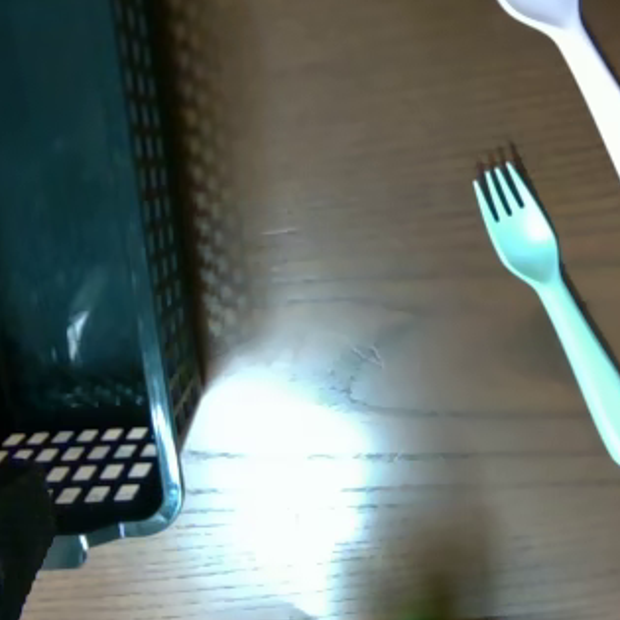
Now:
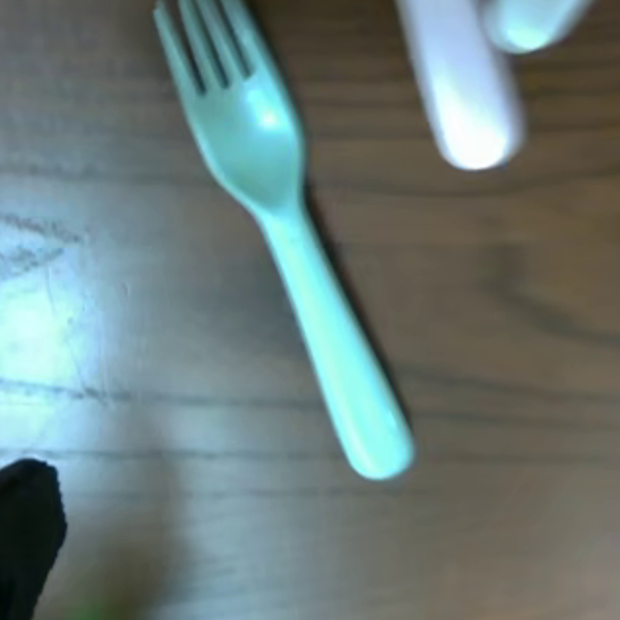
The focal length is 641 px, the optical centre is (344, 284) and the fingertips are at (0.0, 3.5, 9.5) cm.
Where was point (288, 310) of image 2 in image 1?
[559, 348]
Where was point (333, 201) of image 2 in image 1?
[578, 274]
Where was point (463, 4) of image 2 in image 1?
out of view
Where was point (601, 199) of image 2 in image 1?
out of view
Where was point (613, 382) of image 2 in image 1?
out of view
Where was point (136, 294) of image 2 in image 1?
[461, 346]
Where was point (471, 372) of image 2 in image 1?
out of view
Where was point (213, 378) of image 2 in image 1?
[510, 399]
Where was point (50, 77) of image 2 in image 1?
[412, 223]
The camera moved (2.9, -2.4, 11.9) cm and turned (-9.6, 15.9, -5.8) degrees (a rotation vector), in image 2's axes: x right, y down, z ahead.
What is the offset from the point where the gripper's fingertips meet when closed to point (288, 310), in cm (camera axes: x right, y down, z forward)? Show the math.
Same point in image 1: (559, 348)
Lens distortion: small
Without the rotation = (559, 348) rotated by (9.6, -15.9, 5.8) degrees = (371, 251)
Parallax in x = 371 - 288 = 83 px
Pixels from centre = 371 - 344 = 27 px
Depth = (focal length * move right - pixels from centre * move ahead) / parallax = (641 * 2.9 - 27 * 11.9) / 83 = (1858.9 - 321.3) / 83 = 1537.6 / 83 = 18.5 cm
Right of the camera = (x - centre x) * depth / focal length = (288 - 344) * 18.5 / 641 = -1.6 cm
Down from the camera = (y - centre y) * depth / focal length = (310 - 284) * 18.5 / 641 = 0.8 cm
From the fingertips = (right, down, depth) - fingertips = (-1.6, 0.8, 18.5) - (0.0, 3.5, 9.5) = (-1.6, -2.7, 9.0) cm
Would the fingertips close on that exact spot? no
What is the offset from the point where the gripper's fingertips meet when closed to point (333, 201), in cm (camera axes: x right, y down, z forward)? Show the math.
Same point in image 1: (578, 274)
Lens distortion: small
Without the rotation = (578, 274) rotated by (9.6, -15.9, 5.8) degrees = (397, 183)
Parallax in x = 397 - 333 = 64 px
Pixels from centre = 397 - 344 = 53 px
Depth = (focal length * move right - pixels from centre * move ahead) / parallax = (641 * 2.9 - 53 * 11.9) / 64 = (1858.9 - 630.7) / 64 = 1228.2 / 64 = 19.2 cm
Right of the camera = (x - centre x) * depth / focal length = (333 - 344) * 19.2 / 641 = -0.3 cm
Down from the camera = (y - centre y) * depth / focal length = (201 - 284) * 19.2 / 641 = -2.5 cm
From the fingertips = (right, down, depth) - fingertips = (-0.3, -2.5, 19.2) - (0.0, 3.5, 9.5) = (-0.3, -6.0, 9.7) cm
Would the fingertips close on that exact spot? no
